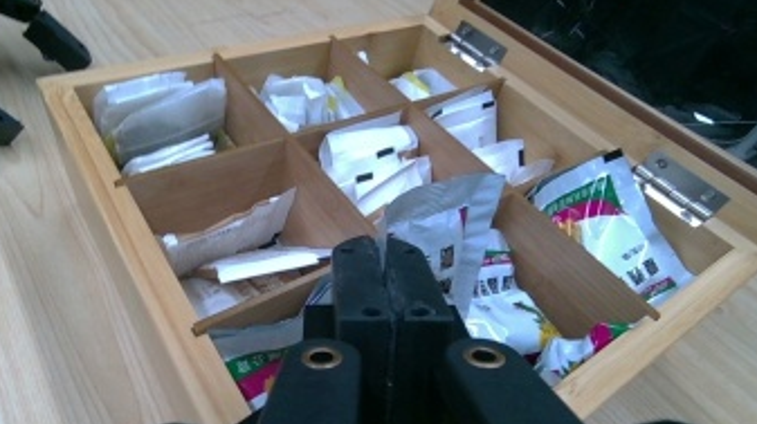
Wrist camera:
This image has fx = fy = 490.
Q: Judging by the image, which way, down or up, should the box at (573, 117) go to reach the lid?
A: up
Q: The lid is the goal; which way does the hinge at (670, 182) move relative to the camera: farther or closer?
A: farther
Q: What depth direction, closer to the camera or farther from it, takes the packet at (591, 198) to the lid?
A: farther
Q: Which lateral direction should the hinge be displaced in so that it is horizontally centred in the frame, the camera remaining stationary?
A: left
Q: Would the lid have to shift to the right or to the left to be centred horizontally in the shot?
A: left
